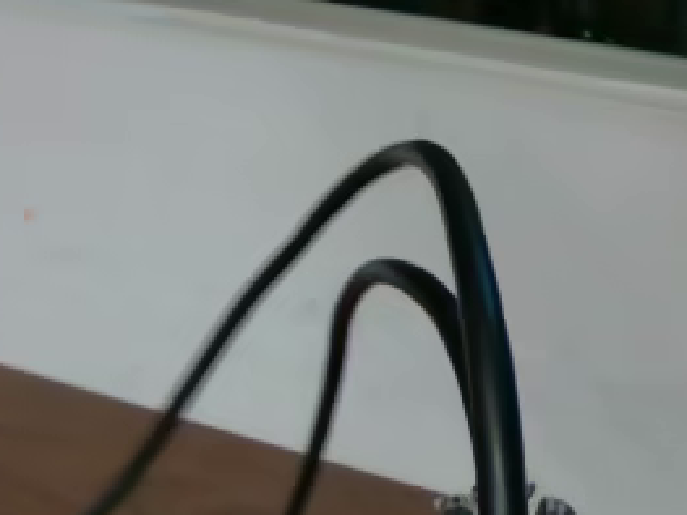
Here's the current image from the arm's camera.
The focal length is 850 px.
How far away from the viewer does the spot at pixel x=155, y=260 sit? In mm, please. Number only. 773
Tell me whether the spot at pixel x=685, y=440 is closer to the camera than the spot at pixel x=152, y=325. Answer yes or no. Yes
Let me know whether the spot at pixel x=406, y=466 is farther from the camera than 1000 millimetres. Answer yes or no. No
Check whether the distance from the camera to the spot at pixel x=309, y=343 is below 400 millimetres. Answer yes or no. No
What's the straight distance from the spot at pixel x=155, y=260 over to the spot at pixel x=408, y=304? In mm, please. Number only. 237
Along the viewing direction, how far away is the spot at pixel x=202, y=9? In mm, please. Number only. 667
